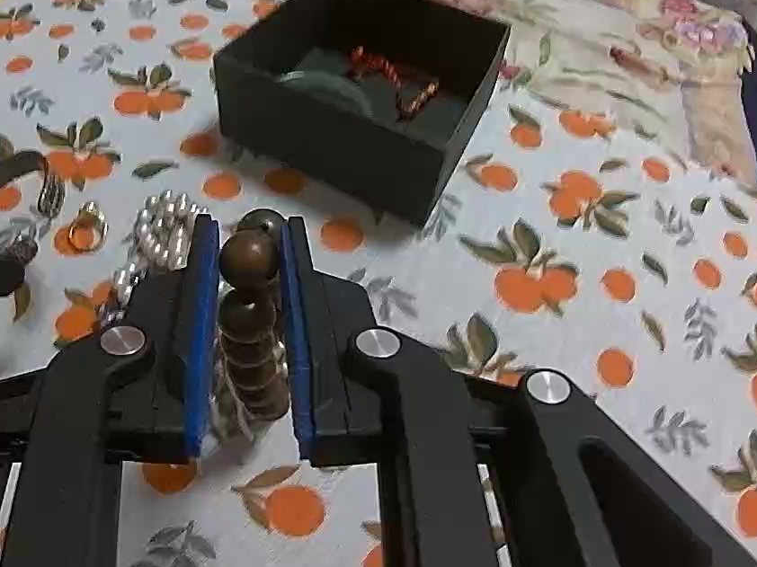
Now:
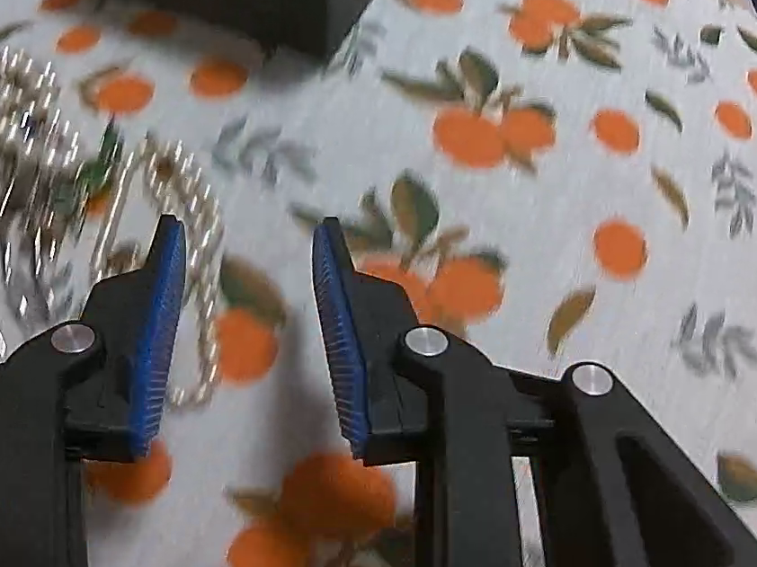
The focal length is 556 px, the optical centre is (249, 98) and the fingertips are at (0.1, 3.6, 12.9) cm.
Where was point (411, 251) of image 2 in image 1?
[480, 367]
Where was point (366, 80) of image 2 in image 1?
[449, 243]
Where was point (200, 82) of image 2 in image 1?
[328, 235]
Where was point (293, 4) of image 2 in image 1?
[405, 186]
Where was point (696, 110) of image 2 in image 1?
[679, 267]
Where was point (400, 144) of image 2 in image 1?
[473, 292]
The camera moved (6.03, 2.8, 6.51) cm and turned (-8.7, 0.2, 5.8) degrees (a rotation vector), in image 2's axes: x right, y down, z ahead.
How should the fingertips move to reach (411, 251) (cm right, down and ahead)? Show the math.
In image 1: (480, 367)
Lens distortion: too large to triangulate
Depth ~ 15.1 cm
Right of the camera ~ 4.7 cm
Down from the camera ~ 4.4 cm
From the fingertips = (right, down, depth) - fingertips = (4.7, 4.4, 15.1) - (0.1, 3.6, 12.9) = (4.6, 0.8, 2.2) cm
Between the fingers? no
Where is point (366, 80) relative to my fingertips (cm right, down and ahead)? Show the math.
In image 1: (449, 243)
Lens distortion: too large to triangulate
Depth ~ 19.7 cm
Right of the camera = (x - centre x) * depth / focal length = (366 - 249) * 19.7 / 556 = 4.1 cm
Down from the camera = (y - centre y) * depth / focal length = (80 - 98) * 19.7 / 556 = -0.6 cm
From the fingertips = (right, down, depth) - fingertips = (4.1, -0.6, 19.7) - (0.1, 3.6, 12.9) = (4.0, -4.2, 6.8) cm
Between the fingers? no
